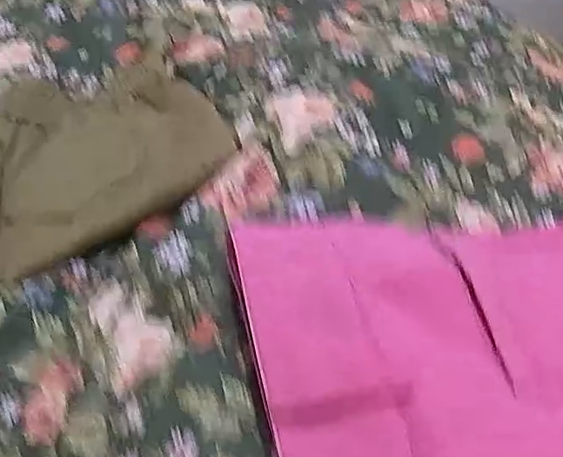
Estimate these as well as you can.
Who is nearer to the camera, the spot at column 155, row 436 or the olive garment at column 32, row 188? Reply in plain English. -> Of the olive garment at column 32, row 188 and the spot at column 155, row 436, the one nearer the lens is the spot at column 155, row 436.
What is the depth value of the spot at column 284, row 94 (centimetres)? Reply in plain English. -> The distance between the lens and the spot at column 284, row 94 is 37.8 centimetres.
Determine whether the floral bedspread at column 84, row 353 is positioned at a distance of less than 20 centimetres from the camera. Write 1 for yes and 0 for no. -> 0
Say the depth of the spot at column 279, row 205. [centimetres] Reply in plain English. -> Relative to the camera, the spot at column 279, row 205 sits at a depth of 30.2 centimetres.
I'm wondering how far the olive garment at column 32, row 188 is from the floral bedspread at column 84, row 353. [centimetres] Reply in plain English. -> The vector from the floral bedspread at column 84, row 353 to the olive garment at column 32, row 188 has a length of 18.5 centimetres.
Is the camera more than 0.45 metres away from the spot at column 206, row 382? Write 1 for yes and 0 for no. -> 0
